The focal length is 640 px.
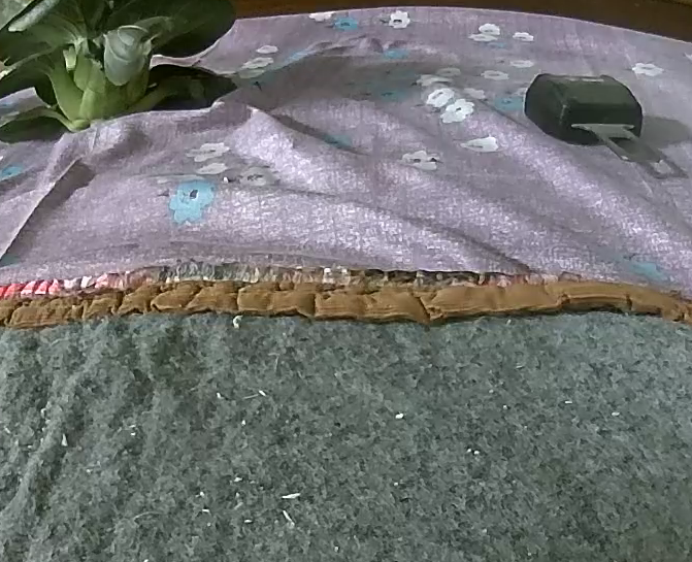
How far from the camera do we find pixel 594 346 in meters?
0.16

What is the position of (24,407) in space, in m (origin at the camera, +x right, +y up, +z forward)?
(-0.096, -0.031, 0.169)

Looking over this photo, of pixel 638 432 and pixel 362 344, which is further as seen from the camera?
pixel 362 344

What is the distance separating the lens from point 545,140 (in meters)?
0.29

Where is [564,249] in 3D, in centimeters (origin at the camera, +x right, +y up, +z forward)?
(7.3, 1.3, 21.0)

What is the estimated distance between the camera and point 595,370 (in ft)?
0.51

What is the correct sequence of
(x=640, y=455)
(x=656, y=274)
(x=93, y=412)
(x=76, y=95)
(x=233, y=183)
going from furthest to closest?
(x=76, y=95) > (x=233, y=183) > (x=656, y=274) > (x=93, y=412) > (x=640, y=455)

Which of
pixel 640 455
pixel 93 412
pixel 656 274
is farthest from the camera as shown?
pixel 656 274

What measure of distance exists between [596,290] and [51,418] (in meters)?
0.16

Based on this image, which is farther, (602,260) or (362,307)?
(602,260)

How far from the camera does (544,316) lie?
169mm

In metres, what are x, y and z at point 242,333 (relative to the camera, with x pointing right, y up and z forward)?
(-0.029, -0.014, 0.180)

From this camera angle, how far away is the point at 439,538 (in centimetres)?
12.2

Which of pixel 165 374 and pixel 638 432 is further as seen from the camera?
pixel 165 374

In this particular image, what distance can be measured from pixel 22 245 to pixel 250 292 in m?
0.14

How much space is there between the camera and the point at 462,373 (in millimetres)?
161

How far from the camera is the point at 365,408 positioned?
6.08 inches

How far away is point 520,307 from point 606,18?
3.847 feet

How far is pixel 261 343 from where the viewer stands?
0.18 meters

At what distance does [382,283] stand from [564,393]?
0.06m

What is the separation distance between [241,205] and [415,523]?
0.15 m

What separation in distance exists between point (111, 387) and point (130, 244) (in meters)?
0.09

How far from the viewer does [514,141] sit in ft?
0.96
